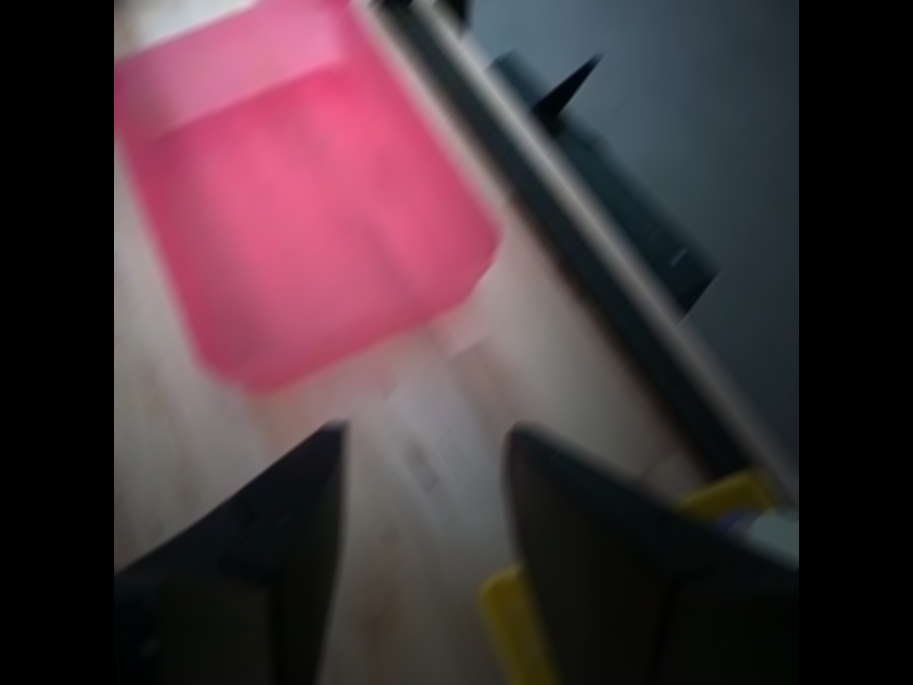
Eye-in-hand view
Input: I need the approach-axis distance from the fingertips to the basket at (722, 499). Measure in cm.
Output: ~16.4 cm.
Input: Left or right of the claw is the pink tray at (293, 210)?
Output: Left.
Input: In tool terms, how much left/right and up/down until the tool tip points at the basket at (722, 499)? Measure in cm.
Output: Right: 16.4 cm, then down: 12.3 cm.
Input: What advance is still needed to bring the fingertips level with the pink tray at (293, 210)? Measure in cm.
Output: ~36.2 cm.
